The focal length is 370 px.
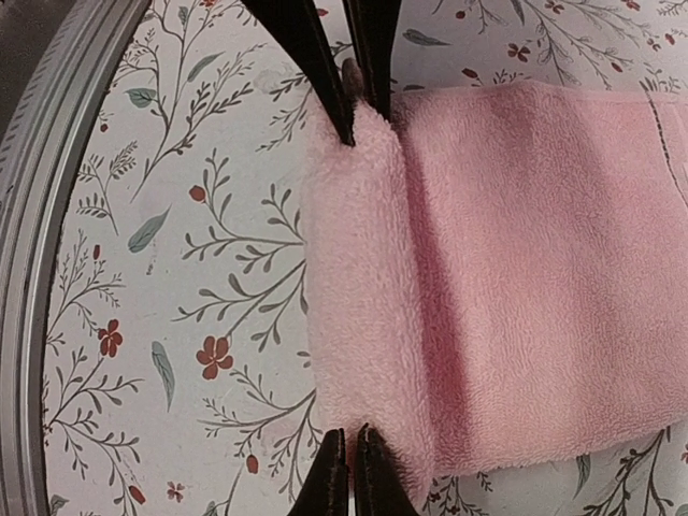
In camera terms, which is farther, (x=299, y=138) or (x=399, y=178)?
(x=299, y=138)

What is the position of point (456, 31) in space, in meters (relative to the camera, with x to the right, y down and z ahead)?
(0.062, -0.125, 0.172)

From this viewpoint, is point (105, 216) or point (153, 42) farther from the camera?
point (153, 42)

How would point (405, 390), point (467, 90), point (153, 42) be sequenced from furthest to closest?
1. point (153, 42)
2. point (467, 90)
3. point (405, 390)

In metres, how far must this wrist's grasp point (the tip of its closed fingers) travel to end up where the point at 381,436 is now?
0.01

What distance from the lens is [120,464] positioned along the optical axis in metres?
0.14

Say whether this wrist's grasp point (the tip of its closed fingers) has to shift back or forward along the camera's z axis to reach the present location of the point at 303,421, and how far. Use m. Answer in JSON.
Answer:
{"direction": "forward", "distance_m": 0.040}

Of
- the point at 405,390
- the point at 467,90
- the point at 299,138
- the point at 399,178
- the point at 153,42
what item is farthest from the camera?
the point at 153,42

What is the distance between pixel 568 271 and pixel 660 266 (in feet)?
0.15

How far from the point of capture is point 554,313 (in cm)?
11.3

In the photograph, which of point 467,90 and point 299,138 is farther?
point 299,138

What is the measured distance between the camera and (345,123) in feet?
0.42

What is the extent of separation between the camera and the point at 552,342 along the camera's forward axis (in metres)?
0.11

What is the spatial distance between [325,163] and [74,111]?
0.717 ft

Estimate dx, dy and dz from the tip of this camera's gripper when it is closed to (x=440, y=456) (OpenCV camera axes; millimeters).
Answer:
(29, 13, 11)

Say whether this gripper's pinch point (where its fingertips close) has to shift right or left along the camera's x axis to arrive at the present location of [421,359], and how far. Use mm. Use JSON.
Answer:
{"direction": "right", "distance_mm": 20}

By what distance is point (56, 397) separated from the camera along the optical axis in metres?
0.15

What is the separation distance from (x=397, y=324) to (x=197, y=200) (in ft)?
0.38

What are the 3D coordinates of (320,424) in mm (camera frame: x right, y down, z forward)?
(-10, 65, 131)

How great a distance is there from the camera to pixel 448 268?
0.12 m

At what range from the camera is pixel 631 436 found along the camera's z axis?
9.3 centimetres

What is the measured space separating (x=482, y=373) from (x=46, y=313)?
9.00 inches

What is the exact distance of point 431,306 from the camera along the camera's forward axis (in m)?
0.12

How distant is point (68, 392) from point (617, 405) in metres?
0.25

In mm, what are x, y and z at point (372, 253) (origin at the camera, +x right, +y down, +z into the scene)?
(8, -1, 111)

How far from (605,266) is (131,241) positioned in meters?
0.21

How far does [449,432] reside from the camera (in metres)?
0.11
